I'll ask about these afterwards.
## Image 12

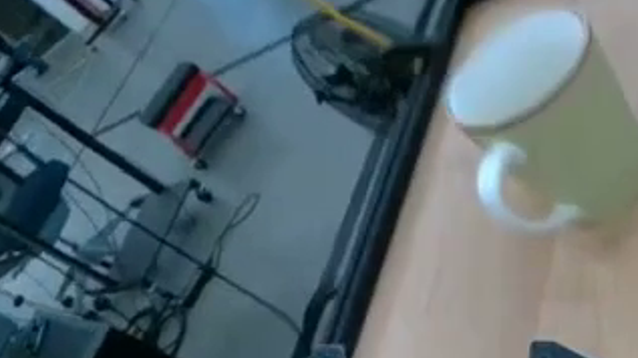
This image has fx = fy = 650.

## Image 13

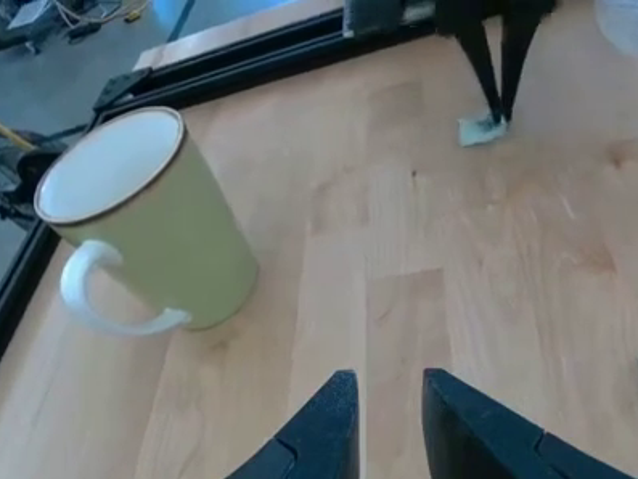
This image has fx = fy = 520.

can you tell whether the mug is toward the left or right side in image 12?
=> right
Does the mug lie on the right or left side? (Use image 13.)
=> left
